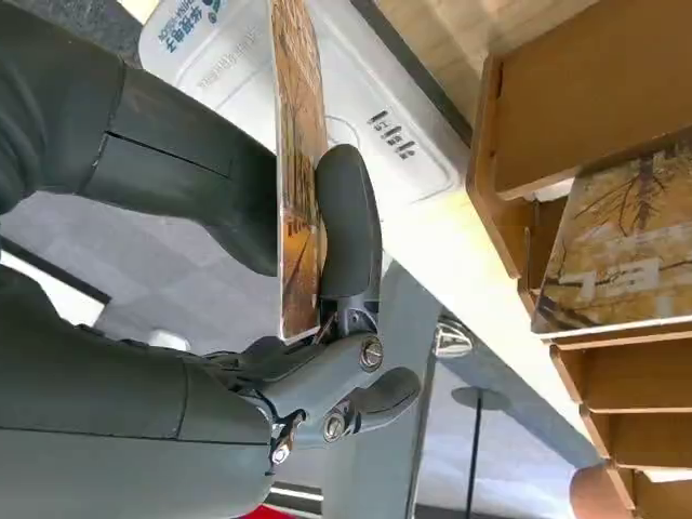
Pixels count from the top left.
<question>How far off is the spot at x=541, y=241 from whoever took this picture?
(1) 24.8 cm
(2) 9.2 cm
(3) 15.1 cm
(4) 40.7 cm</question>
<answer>3</answer>
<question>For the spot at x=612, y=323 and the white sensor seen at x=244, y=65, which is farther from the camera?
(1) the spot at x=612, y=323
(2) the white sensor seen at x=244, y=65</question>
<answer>2</answer>
